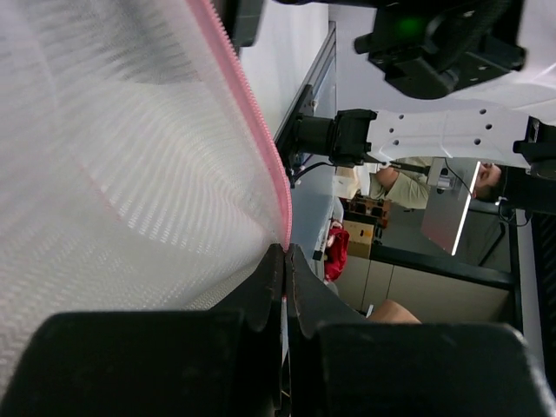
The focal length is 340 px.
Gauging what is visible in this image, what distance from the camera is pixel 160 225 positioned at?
231 millimetres

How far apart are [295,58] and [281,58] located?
0.073 meters

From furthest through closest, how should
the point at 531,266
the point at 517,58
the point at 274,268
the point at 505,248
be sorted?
the point at 505,248 > the point at 531,266 > the point at 517,58 > the point at 274,268

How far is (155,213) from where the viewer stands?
0.227 m

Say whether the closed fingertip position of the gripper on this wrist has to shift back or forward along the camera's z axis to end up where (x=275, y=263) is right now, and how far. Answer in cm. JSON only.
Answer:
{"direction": "back", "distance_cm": 3.3}

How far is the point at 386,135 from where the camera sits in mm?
480

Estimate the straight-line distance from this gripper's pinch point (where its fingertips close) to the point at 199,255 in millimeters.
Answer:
124

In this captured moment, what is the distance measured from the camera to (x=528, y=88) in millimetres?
217

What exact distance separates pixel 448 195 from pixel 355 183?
326 millimetres

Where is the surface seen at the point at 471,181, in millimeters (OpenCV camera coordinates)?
(569, -84, 1016)

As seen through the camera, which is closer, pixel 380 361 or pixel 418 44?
pixel 380 361

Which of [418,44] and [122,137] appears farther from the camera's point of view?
[122,137]

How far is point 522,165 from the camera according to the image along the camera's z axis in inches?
14.45

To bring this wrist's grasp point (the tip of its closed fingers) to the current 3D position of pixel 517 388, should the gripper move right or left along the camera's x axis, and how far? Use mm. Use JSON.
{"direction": "right", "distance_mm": 20}

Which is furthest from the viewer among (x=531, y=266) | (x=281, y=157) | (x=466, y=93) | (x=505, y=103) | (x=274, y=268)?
(x=531, y=266)

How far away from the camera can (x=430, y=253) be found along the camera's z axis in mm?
4325

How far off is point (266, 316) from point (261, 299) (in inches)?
0.55

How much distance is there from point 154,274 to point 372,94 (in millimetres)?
771

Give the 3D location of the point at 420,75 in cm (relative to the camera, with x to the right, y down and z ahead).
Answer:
(7.9, -7.6, 19.2)

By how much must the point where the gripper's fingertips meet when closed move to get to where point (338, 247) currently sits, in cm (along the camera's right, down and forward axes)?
(22.8, 13.6, 124.1)

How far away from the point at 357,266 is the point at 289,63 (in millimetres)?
4220

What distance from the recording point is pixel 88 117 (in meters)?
0.189

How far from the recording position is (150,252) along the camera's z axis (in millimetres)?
230

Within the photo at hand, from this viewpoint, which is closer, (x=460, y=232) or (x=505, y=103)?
(x=505, y=103)

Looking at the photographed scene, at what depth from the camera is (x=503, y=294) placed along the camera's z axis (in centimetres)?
399.3

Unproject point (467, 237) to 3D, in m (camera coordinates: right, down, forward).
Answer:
(2.495, 0.383, 4.536)

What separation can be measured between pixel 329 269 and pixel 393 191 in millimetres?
654
